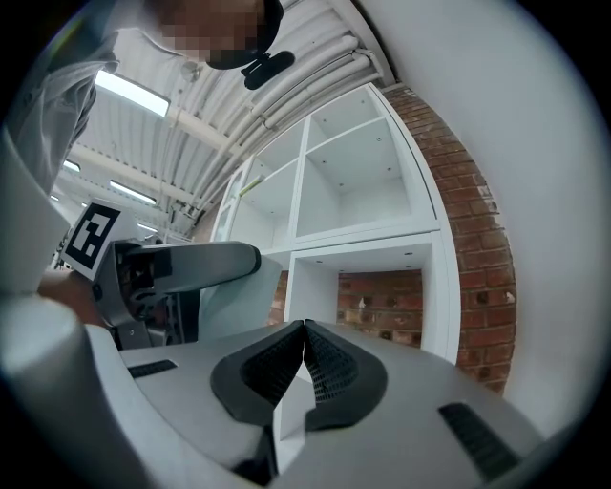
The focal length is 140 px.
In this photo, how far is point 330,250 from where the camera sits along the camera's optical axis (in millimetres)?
251

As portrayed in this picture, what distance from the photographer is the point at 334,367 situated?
0.066m

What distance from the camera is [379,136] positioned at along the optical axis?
0.312 m

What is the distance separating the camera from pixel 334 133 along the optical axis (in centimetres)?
57.2

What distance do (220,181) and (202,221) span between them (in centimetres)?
153.2

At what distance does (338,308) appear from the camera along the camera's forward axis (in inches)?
20.82

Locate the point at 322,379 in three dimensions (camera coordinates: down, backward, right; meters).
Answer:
(0.087, -0.074, 0.010)

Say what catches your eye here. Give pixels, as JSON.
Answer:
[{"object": "red brick wall", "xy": [477, 258]}]

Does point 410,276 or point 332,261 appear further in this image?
point 410,276

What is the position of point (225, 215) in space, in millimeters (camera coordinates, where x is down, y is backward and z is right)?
(-172, -725, -444)

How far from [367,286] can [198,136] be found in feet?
7.425

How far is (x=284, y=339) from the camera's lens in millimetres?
80

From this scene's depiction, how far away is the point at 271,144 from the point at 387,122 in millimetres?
619

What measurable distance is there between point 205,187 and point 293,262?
2.507 metres

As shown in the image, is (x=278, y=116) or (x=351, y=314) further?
(x=278, y=116)

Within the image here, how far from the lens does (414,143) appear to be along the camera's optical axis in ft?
0.667

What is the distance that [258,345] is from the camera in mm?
65

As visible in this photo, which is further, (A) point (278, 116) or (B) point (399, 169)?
(A) point (278, 116)
